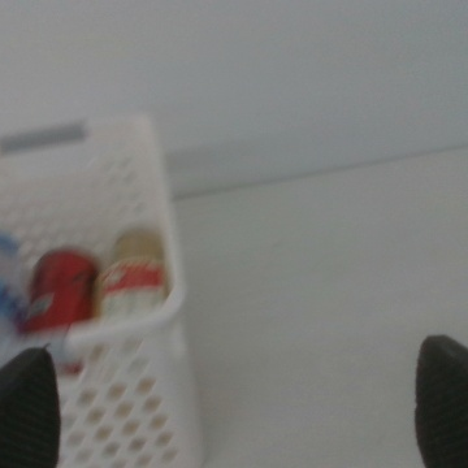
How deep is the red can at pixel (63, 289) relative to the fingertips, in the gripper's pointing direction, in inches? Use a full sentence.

Counting only the direction the gripper points, the red can at pixel (63, 289) is ahead of the jaw tips by 10.5 inches.

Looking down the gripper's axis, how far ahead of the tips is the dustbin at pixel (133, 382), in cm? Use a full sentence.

The dustbin at pixel (133, 382) lies ahead of the gripper tips, along the gripper axis, by 14.2 centimeters.

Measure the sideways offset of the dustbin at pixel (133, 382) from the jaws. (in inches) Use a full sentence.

The sideways correction needed to align the end effector with the dustbin at pixel (133, 382) is 1.8 inches left.

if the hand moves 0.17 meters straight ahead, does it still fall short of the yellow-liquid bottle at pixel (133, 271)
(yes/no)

yes

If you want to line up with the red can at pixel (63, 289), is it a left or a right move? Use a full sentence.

To grasp the red can at pixel (63, 289), the jaws have to slide left.

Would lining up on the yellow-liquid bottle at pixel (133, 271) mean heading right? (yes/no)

no

